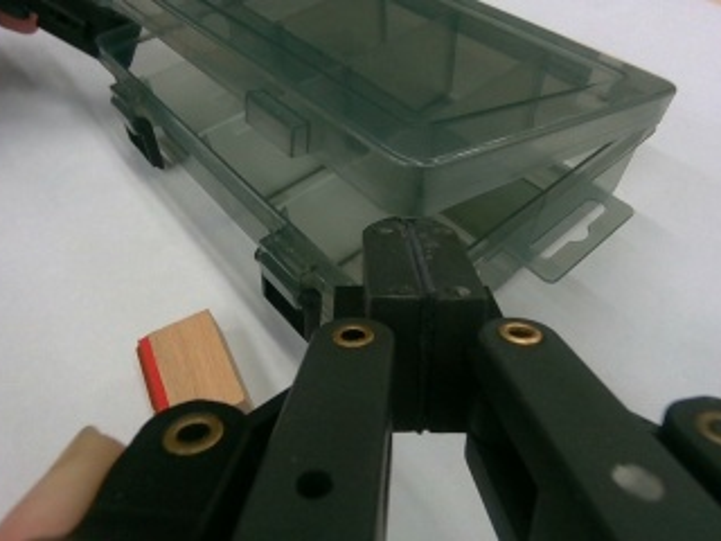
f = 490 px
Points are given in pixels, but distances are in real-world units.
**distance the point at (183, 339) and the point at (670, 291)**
approx. 6.5 inches

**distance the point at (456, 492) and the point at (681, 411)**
approx. 3.4 inches

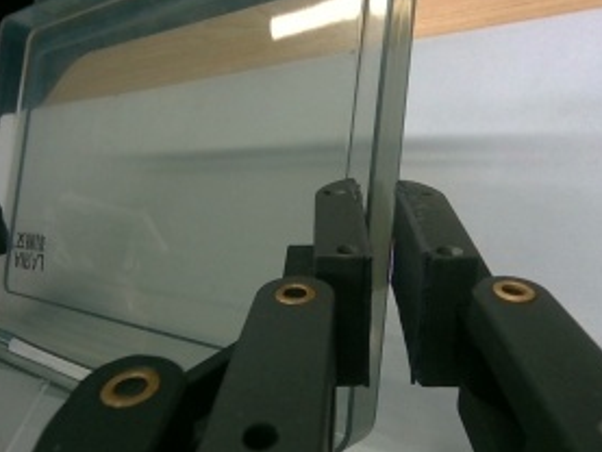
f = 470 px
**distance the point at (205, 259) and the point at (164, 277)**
approx. 0.8 inches

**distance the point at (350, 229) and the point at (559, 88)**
approx. 4.8 inches

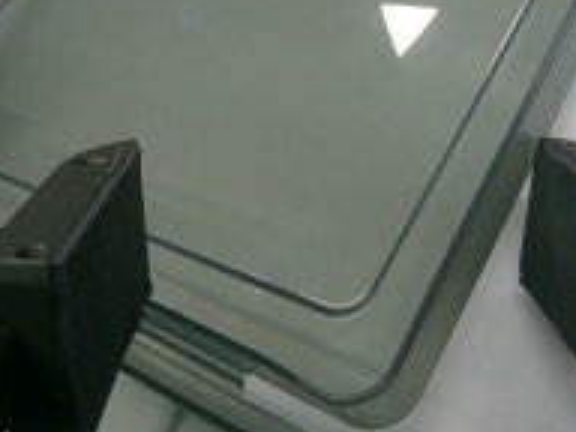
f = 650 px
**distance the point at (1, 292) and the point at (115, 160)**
approx. 1.2 inches

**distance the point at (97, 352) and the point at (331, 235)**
approx. 2.6 inches

